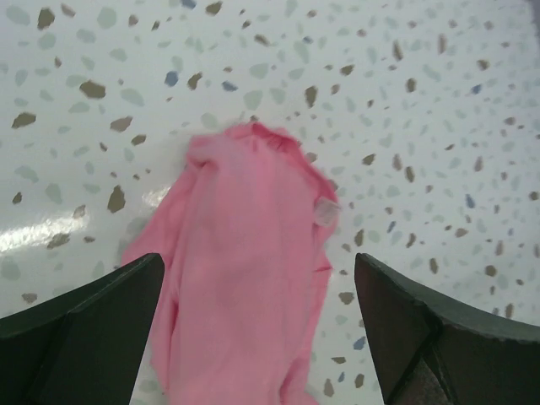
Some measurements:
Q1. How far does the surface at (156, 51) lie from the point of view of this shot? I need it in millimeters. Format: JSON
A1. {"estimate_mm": 315}

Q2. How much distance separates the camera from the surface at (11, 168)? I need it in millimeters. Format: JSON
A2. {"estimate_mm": 276}

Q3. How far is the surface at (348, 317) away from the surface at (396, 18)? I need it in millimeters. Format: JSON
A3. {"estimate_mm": 368}

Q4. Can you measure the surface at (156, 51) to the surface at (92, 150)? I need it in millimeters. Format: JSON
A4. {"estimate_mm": 113}

